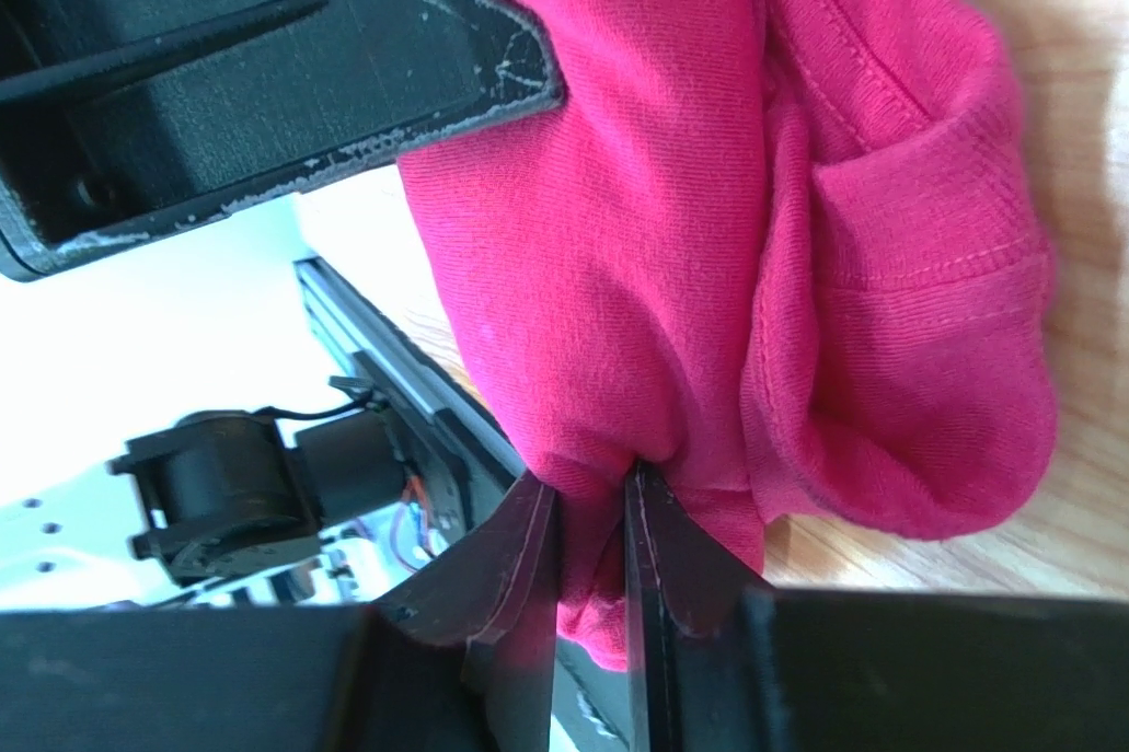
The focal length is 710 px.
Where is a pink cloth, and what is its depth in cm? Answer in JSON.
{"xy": [738, 247], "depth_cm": 10.8}
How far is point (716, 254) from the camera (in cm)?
10.7
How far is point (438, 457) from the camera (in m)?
0.382
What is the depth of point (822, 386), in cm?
11.5
